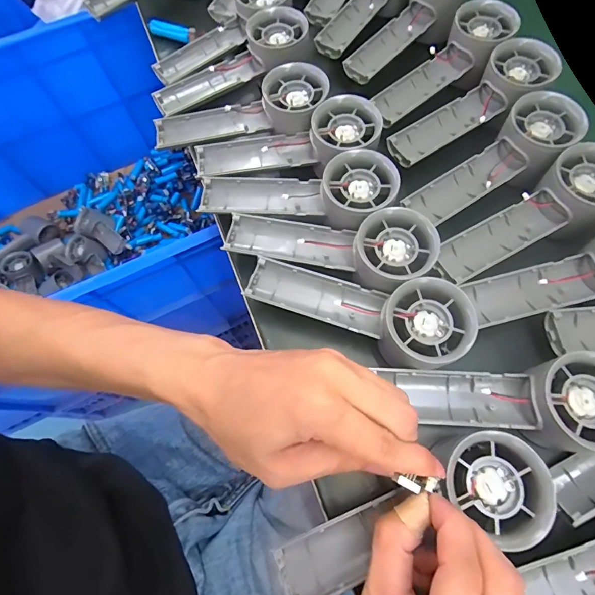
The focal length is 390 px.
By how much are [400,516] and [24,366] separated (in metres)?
0.270

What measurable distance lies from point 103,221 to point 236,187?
21.19 inches

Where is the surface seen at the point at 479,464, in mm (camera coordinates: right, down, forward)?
(106, 97, 229)

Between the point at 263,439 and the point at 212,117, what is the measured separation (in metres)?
0.293

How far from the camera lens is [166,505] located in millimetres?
375

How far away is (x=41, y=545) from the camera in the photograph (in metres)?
0.281

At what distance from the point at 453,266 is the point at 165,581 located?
0.348m

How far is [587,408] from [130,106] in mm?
872

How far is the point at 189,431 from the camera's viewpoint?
429 millimetres

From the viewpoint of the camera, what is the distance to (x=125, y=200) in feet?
2.726

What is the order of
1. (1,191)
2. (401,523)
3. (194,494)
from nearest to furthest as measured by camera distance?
(401,523), (194,494), (1,191)

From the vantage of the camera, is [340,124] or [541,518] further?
[340,124]

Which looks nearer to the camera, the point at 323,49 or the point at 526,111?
the point at 526,111

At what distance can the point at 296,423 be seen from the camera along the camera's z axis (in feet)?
0.613

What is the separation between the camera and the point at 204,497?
0.423 metres

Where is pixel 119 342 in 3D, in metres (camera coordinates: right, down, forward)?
(-0.116, 0.029, 0.257)

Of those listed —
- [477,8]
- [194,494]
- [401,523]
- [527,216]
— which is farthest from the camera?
[194,494]

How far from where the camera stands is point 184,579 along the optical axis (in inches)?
13.71

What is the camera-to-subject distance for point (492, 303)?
0.288 m

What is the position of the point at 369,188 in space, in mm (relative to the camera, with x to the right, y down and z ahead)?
(57, -86, 299)

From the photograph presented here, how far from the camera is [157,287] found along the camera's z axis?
575 millimetres

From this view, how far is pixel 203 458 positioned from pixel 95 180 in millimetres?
691

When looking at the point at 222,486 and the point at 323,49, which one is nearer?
the point at 323,49
